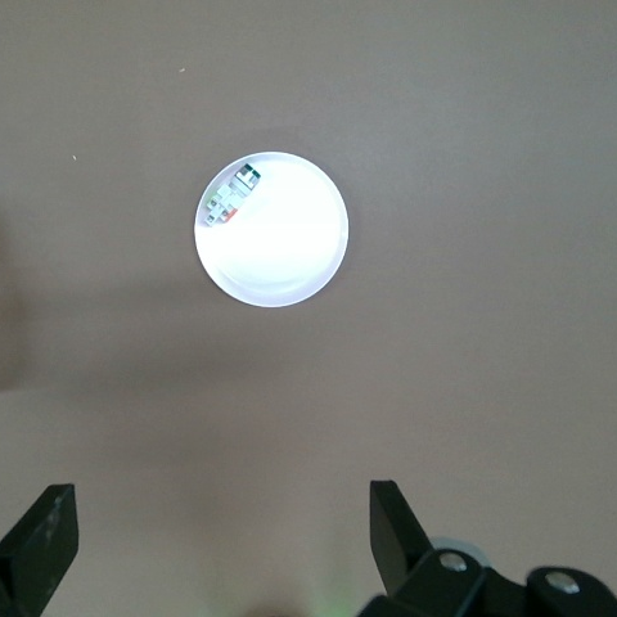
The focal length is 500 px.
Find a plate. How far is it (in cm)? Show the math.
Position in the image: (277, 251)
Opposite edges: (271, 152), (271, 306)
Size in the image = 306 - 152 = 154 px
Real size ≈ 18.5 cm
Distance from the camera = focal length × real size / size in the image = 500 × 18.5 / 154 = 60.1 cm
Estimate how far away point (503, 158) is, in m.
0.585
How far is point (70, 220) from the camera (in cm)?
62.0
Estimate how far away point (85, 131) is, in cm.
59.8
